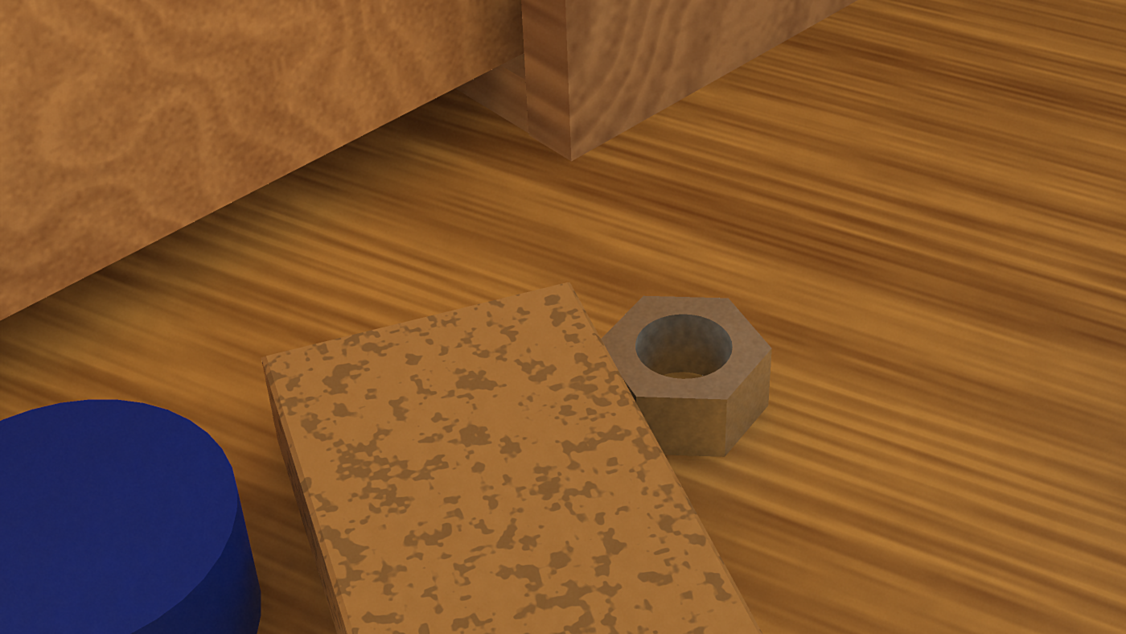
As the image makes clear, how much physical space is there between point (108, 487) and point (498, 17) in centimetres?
14.1

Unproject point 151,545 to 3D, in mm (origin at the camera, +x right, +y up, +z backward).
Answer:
(-59, -33, -246)

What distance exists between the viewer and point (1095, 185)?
13.47 inches

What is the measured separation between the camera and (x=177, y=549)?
0.24 m

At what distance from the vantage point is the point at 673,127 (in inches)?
14.27

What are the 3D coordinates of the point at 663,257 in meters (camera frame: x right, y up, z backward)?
(0.019, 0.012, -0.330)

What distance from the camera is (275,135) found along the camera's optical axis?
1.066 feet

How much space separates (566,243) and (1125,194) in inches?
4.39

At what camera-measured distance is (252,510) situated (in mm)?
283

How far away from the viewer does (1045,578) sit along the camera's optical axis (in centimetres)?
26.6

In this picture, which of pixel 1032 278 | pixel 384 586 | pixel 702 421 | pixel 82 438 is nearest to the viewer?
pixel 384 586

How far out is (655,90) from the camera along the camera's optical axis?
36.3cm

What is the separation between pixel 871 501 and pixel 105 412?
0.12 m

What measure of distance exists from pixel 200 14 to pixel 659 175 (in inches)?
3.93

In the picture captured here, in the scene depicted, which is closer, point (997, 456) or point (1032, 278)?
point (997, 456)

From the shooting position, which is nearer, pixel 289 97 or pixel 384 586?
pixel 384 586

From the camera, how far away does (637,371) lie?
0.936 feet
